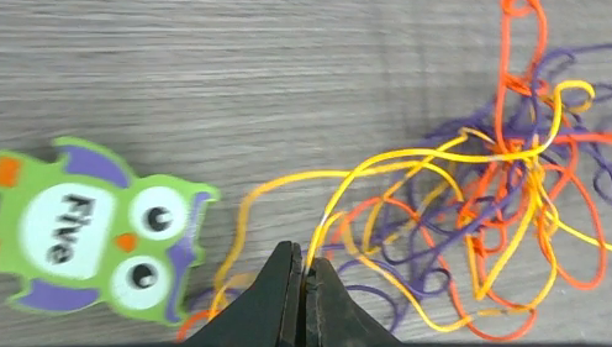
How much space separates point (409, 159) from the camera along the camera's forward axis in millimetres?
225

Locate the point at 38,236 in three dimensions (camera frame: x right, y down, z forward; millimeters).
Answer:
(-81, 19, 162)

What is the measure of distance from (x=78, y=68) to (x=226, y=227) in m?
0.08

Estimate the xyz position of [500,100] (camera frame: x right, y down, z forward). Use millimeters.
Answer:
(84, -31, 230)

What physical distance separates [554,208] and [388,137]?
0.09 meters

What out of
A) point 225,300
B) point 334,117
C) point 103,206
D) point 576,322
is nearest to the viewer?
point 103,206

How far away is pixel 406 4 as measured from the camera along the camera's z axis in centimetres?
23.2

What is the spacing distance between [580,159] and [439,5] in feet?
0.33

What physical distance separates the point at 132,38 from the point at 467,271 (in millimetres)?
164

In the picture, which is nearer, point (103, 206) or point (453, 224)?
point (103, 206)

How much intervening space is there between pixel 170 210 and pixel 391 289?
0.317 ft

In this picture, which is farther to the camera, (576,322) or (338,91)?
(576,322)

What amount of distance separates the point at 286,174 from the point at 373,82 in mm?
54

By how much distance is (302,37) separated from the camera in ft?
0.71

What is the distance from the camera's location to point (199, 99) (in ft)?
0.66

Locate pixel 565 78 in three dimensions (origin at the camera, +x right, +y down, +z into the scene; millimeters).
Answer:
(125, -46, 256)

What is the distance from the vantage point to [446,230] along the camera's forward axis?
0.23 metres

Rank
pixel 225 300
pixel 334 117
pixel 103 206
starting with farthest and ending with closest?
1. pixel 334 117
2. pixel 225 300
3. pixel 103 206

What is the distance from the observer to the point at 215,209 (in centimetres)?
19.8

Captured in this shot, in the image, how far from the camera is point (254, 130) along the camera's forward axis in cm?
20.6

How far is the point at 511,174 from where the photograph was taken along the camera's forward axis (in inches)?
8.70

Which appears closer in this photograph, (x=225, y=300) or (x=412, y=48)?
(x=225, y=300)

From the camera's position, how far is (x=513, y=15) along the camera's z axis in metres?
0.25
